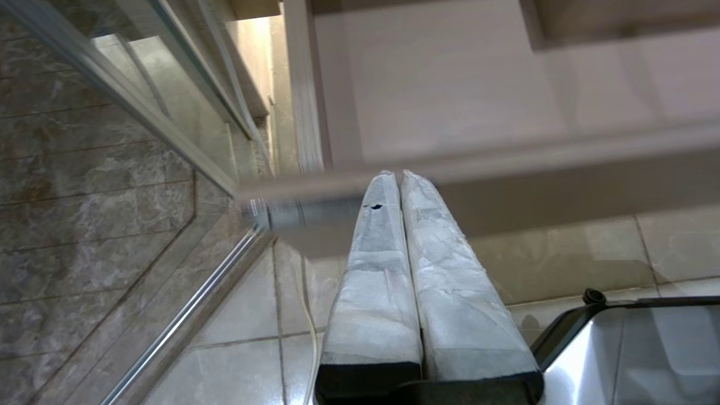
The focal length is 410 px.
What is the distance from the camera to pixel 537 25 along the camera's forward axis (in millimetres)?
433

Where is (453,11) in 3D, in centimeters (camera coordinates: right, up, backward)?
(10.2, 21.1, -44.9)

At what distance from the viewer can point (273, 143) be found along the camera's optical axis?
644 millimetres

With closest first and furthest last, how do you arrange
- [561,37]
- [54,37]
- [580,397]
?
[54,37] < [580,397] < [561,37]

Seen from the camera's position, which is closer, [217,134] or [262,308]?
[217,134]

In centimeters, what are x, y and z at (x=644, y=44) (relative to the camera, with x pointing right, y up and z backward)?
(29.2, 16.3, -41.9)

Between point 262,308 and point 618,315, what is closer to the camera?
point 618,315

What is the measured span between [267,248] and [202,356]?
6.83 inches

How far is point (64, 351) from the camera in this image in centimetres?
54.9

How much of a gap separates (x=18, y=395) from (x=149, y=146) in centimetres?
37.9

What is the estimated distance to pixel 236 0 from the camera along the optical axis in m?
0.47

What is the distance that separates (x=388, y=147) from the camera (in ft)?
1.34

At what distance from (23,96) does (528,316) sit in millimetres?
863

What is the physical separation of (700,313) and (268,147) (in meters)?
0.56

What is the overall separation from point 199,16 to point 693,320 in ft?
1.87

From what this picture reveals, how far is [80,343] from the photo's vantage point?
551 millimetres

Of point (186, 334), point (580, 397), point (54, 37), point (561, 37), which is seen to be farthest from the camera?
point (186, 334)

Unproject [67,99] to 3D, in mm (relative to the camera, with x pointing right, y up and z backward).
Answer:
(-475, 166, -656)

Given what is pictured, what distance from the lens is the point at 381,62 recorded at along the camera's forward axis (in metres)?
0.43

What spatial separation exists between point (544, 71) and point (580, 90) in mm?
40

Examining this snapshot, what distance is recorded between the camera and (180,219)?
602 mm

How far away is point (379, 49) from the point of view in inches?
17.12
